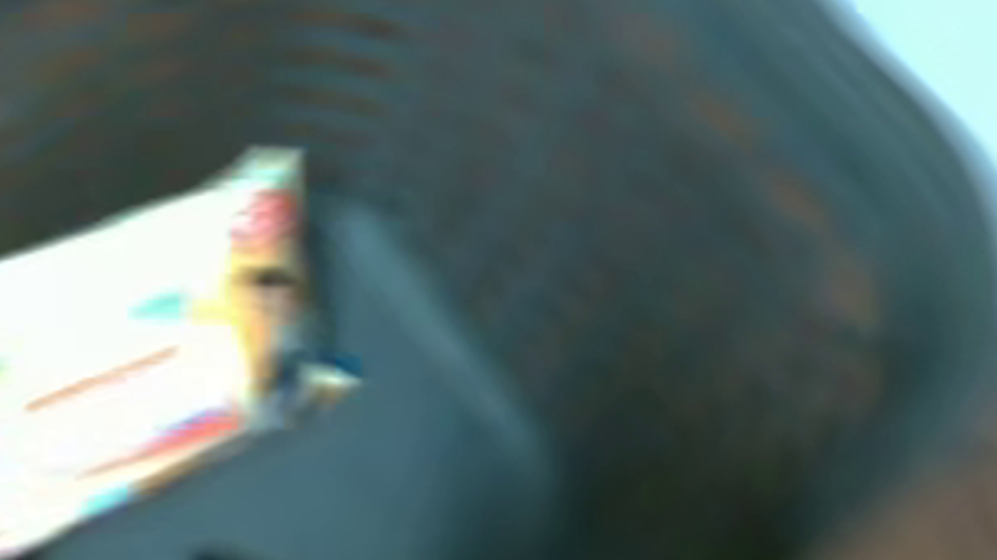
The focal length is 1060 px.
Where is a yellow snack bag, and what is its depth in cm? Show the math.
Pixel: (53, 376)
Opposite edges: (32, 251), (129, 496)
Span in the image = √((129 - 32)² + (496 - 251)²) = 264 px
True span ≈ 10.2 cm
Distance from the camera = focal length × true span / span in the image = 1060 × 10.2 / 264 = 41.0 cm
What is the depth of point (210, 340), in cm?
41.4
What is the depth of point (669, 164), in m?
0.367
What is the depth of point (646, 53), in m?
0.352
